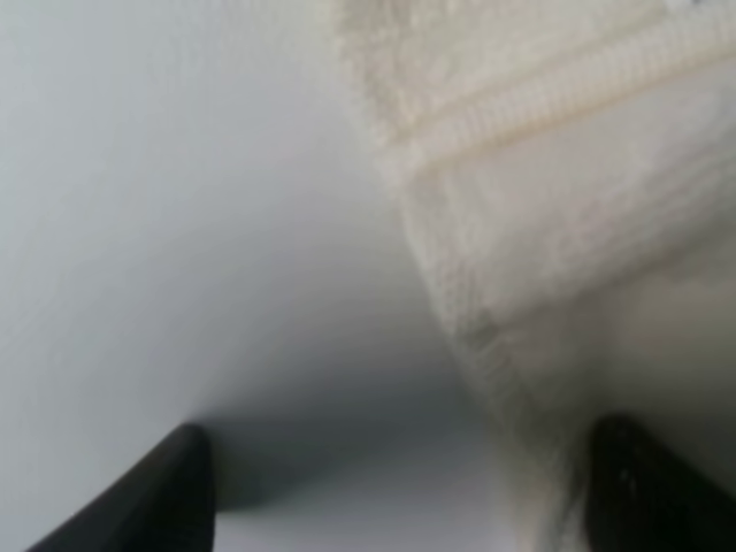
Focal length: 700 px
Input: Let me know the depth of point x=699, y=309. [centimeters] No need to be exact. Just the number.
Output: 11
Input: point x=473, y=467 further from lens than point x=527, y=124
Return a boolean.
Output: True
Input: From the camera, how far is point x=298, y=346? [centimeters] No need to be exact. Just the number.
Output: 11
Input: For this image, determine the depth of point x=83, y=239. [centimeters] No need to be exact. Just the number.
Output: 10
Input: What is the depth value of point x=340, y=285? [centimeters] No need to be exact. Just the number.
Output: 11
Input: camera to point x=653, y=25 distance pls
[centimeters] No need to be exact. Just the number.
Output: 9
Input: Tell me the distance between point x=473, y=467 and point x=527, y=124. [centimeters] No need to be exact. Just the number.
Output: 6
